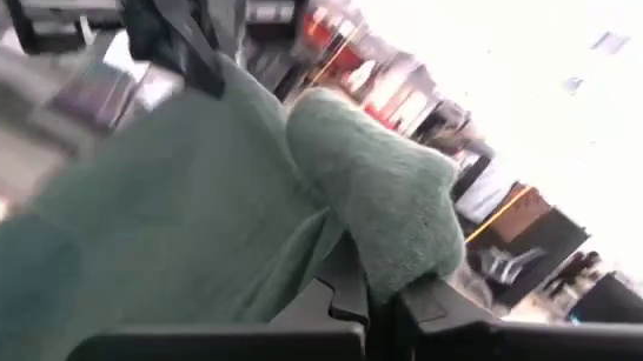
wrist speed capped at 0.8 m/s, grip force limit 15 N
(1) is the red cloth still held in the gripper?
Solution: it's held, but it's green, not red
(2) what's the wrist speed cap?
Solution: 0.8 m/s
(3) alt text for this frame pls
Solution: A gripper holds up a bunched fabric item in a tilted, motion-blurred view of a busy room.
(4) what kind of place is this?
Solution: a cluttered indoor workspace
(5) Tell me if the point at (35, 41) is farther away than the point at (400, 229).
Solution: Yes.
